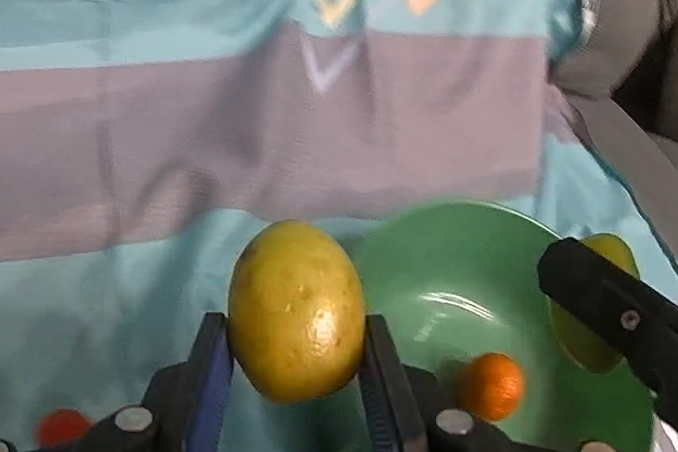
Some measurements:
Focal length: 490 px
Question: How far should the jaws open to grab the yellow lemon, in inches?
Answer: 1.2

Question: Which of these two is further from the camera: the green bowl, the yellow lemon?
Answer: green bowl

